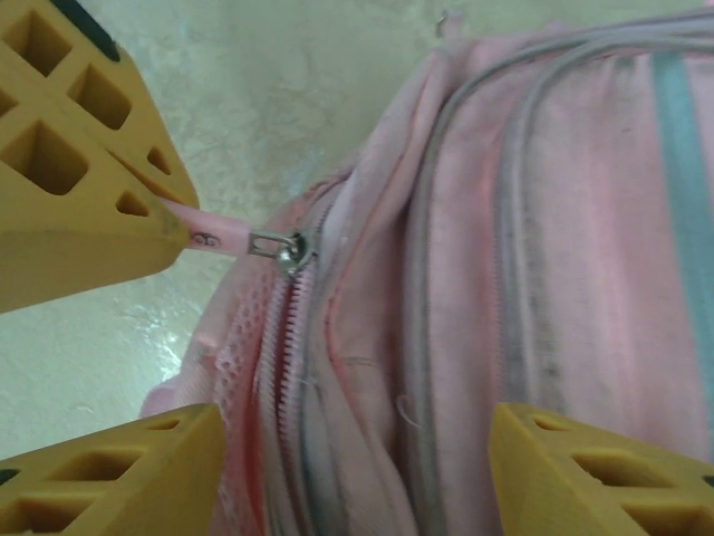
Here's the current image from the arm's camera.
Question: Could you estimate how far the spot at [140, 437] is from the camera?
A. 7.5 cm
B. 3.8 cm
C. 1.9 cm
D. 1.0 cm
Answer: A. 7.5 cm

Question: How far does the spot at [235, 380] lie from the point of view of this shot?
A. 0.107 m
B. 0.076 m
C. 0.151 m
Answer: A. 0.107 m

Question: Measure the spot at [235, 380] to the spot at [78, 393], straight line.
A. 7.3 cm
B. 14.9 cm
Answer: B. 14.9 cm

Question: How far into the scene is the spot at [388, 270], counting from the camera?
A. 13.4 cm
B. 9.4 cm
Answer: A. 13.4 cm

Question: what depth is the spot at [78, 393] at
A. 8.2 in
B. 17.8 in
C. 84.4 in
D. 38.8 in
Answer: A. 8.2 in

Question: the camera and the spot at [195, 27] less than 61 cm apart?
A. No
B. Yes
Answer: B. Yes

